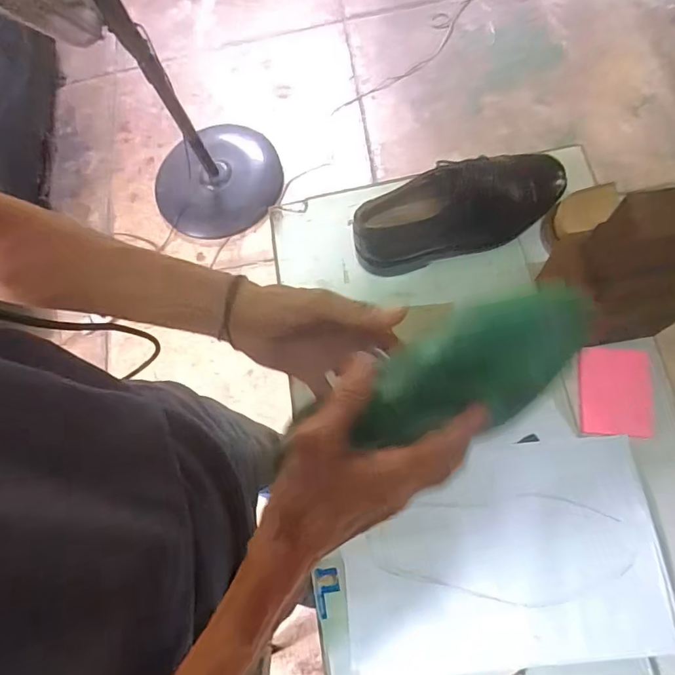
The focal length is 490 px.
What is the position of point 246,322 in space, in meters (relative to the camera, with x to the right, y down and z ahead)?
(-0.071, -0.011, 0.381)

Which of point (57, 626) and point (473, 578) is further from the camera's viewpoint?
point (473, 578)

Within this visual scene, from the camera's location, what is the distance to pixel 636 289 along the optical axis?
47.1 cm

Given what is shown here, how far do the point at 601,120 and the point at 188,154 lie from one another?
1.333m

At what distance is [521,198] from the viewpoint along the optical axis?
24.53 inches

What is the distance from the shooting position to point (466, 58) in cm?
175.1

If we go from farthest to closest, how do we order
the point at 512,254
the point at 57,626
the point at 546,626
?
1. the point at 512,254
2. the point at 546,626
3. the point at 57,626

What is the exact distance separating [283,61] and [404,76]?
1.457ft

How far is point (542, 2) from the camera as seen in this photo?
182.7 cm

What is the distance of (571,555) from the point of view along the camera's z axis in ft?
1.703

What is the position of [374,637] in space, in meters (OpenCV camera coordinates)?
(0.039, 0.319, 0.520)

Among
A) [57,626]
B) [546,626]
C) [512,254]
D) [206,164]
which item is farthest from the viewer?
[206,164]

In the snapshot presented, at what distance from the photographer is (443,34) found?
70.55 inches

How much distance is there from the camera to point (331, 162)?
1.593 meters

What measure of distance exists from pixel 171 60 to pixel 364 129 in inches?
33.18

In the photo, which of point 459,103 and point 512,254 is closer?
point 512,254

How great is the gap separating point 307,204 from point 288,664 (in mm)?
1062

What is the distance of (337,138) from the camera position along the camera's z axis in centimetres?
162.1

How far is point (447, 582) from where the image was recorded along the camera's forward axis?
526 millimetres

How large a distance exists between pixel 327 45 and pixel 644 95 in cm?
108.9

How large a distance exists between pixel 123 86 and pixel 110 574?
1957 millimetres

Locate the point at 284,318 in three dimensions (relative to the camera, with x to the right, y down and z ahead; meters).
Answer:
(-0.040, -0.014, 0.372)

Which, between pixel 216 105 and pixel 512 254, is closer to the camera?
pixel 512 254
